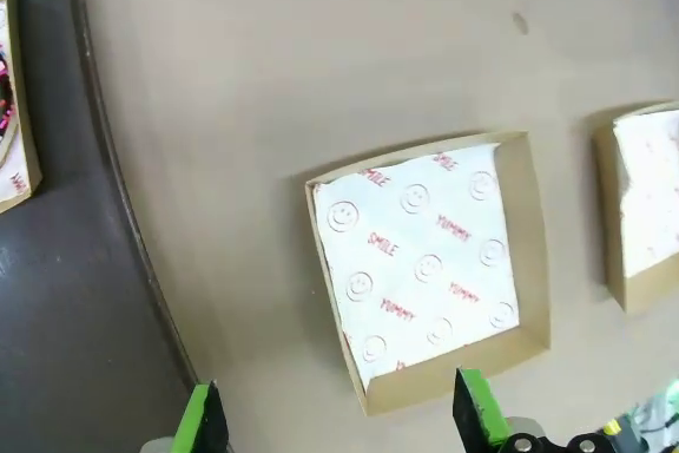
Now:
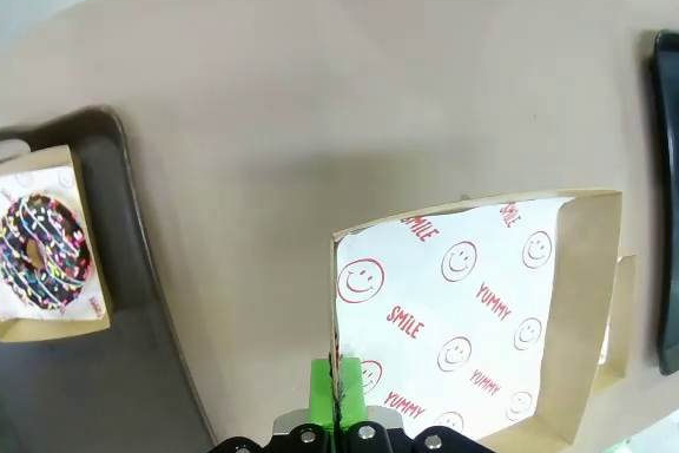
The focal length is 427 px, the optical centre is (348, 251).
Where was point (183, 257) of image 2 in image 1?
[144, 96]
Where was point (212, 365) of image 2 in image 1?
[188, 263]
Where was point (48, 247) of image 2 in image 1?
out of view
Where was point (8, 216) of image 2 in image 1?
out of view
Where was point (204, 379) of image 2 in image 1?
[177, 289]
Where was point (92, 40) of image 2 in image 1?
out of view
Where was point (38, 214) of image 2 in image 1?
out of view
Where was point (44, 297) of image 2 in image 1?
out of view
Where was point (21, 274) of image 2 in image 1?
out of view
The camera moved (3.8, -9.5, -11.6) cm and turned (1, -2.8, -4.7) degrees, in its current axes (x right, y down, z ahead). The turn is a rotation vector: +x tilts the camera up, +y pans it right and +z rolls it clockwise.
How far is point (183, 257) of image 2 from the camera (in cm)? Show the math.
Same point in image 1: (144, 96)
Lens distortion: too large to triangulate
Estimated depth ≈ 32.9 cm
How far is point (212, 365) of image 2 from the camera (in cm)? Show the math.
Same point in image 1: (188, 263)
Lens distortion: too large to triangulate
Estimated depth ≈ 35.3 cm
